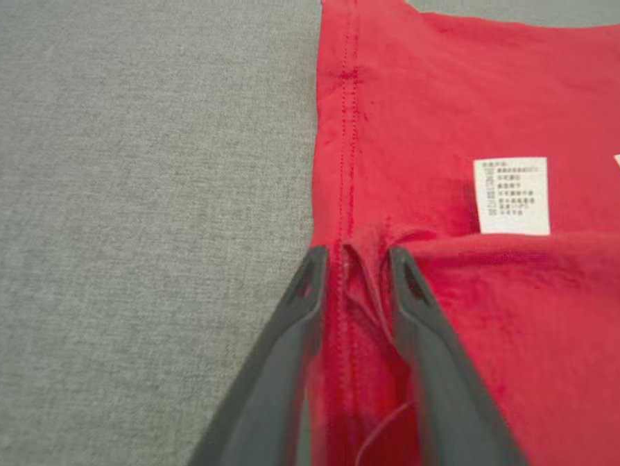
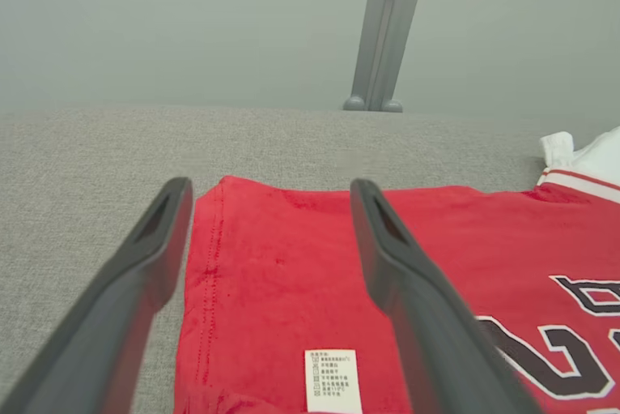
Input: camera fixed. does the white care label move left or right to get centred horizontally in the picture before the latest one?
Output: left
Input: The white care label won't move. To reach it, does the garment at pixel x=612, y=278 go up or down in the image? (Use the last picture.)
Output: down
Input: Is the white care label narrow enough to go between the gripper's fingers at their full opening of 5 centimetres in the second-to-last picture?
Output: yes
